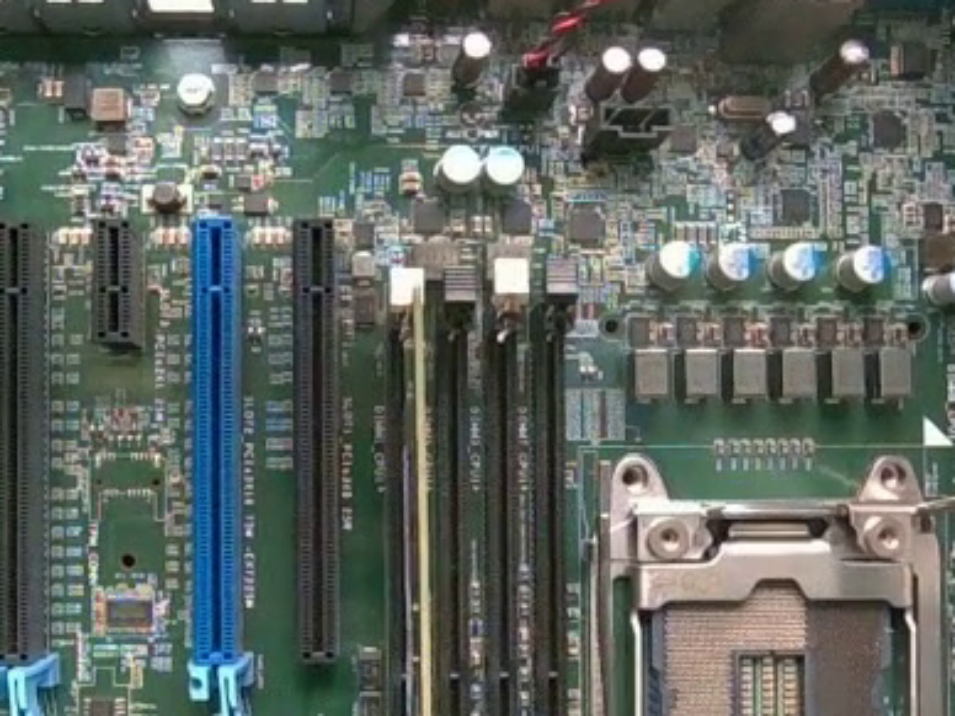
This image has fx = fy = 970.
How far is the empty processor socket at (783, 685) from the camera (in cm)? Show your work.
Physical size ≈ 6.8 cm
Endpoints: (628, 691), (943, 680)
Apparent size = √((943 - 628)² + (691 - 680)²) = 315 px
Depth = focal length × physical size / apparent size = 970 × 6.8 / 315 = 20.9 cm
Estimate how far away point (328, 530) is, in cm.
20.1
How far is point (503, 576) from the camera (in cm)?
20.3
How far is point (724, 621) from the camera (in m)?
0.204
